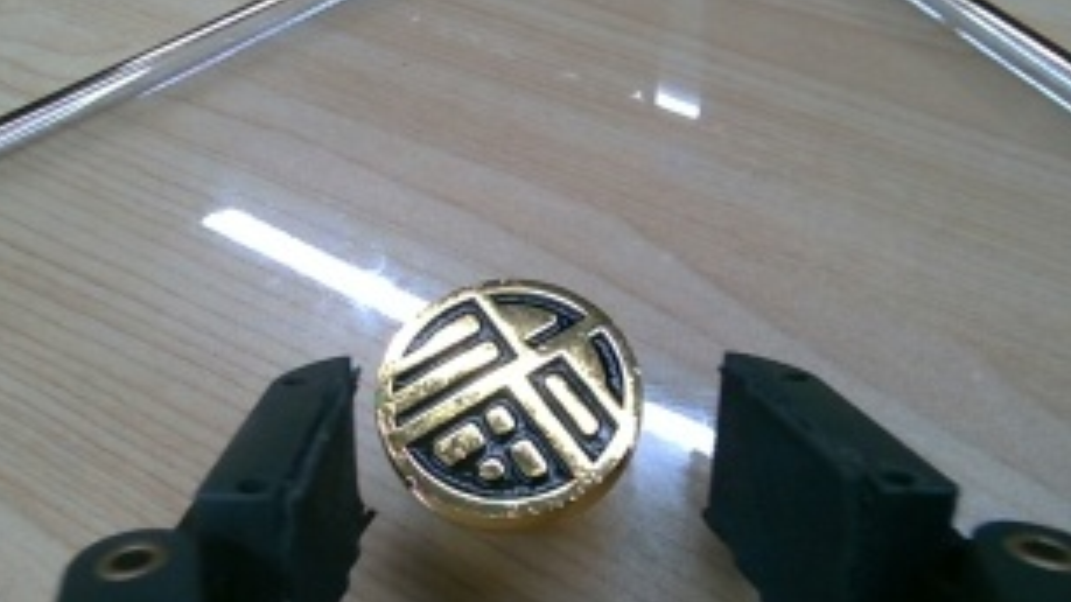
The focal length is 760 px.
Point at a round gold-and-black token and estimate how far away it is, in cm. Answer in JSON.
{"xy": [512, 400], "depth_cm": 9.1}
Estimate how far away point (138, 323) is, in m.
0.14
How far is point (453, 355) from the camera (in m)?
0.10
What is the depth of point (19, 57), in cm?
18.3
